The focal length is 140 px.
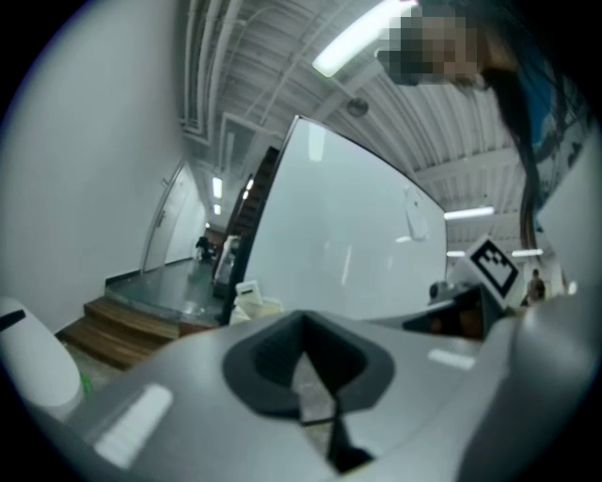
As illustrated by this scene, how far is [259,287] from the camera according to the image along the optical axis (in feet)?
1.264

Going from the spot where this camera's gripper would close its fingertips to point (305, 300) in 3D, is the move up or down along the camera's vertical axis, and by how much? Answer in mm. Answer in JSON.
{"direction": "down", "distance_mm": 132}

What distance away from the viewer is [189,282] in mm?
2133

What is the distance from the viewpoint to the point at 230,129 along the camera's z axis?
5.153 feet

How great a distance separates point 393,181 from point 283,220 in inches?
23.77

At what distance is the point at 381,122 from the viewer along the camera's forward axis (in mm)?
1274

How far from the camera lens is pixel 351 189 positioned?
1.722 ft

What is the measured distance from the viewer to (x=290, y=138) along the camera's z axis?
0.489 m

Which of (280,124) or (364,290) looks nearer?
(364,290)

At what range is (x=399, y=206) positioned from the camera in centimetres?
59.8

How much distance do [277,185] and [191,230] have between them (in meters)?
4.550

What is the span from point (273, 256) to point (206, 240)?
422.6 centimetres

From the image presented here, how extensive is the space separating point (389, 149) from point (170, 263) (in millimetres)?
4791

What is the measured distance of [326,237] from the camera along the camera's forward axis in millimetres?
465

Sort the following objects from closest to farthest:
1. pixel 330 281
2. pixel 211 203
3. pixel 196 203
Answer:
pixel 330 281 → pixel 196 203 → pixel 211 203

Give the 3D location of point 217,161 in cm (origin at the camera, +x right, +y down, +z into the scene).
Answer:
(-160.8, -152.2, 230.0)

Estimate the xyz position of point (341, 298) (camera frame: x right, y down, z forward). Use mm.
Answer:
(137, 198, 450)

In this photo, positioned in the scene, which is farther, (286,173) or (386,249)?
(386,249)

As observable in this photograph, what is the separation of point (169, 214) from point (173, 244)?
89.8cm

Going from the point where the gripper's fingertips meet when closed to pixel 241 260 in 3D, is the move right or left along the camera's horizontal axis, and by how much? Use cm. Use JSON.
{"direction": "left", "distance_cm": 17.5}

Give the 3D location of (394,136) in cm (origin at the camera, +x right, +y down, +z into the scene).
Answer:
(119.8, -133.1, 138.9)

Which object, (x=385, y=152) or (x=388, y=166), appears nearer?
(x=388, y=166)

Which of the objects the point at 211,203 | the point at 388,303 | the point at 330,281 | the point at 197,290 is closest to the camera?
the point at 330,281

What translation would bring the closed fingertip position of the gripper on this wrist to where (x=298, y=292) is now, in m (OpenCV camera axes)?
(-0.016, 0.104, 0.304)

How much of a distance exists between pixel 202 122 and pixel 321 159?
6.796 ft

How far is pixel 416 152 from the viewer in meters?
1.451

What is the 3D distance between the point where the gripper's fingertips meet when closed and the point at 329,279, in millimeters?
356
